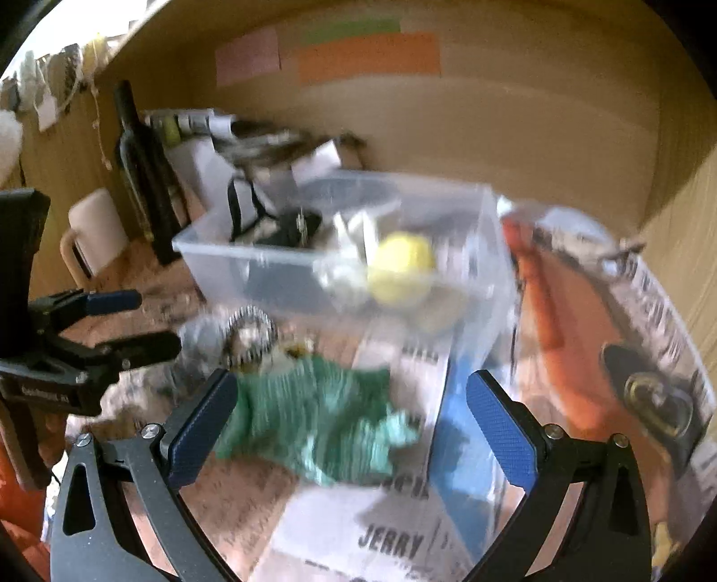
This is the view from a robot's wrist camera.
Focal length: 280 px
Depth of the spot at pixel (488, 357) from the viewer?
(A) 9.3 cm
(B) 18.5 cm
Answer: B
depth from camera for the spot at pixel (167, 373)
(A) 17.7 cm
(B) 28.1 cm
Answer: A
depth check: the spot at pixel (543, 165) vs the spot at pixel (477, 454), which is farther
(A) the spot at pixel (477, 454)
(B) the spot at pixel (543, 165)
Answer: B
The spot at pixel (248, 177) closer than 19 cm to the lens?
(A) No
(B) Yes
Answer: A
Estimate how far the spot at pixel (543, 165) lies from the spot at pixel (488, 357) in the physical scene.
(A) 27.0 cm
(B) 53.4 cm
(C) 13.7 cm
Answer: A
